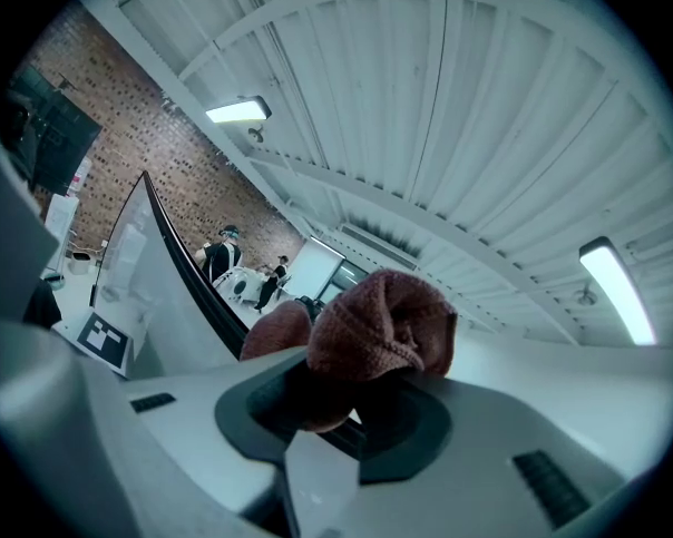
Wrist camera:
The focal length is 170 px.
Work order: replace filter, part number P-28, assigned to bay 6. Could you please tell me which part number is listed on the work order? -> The part number listed is P-28.
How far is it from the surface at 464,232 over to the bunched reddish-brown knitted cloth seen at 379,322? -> 179 cm
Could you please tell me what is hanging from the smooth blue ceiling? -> The ceiling is actually white and ridged, and bright elongated lights are mounted on it.
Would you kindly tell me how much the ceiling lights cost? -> The photo can't show their price.
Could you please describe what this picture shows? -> A tilted fisheye view shows a gripper with a bunched reddish-brown cloth at its jaws, in a room with a brick wall, a white ridged ceiling with bright lights, and people in the background.
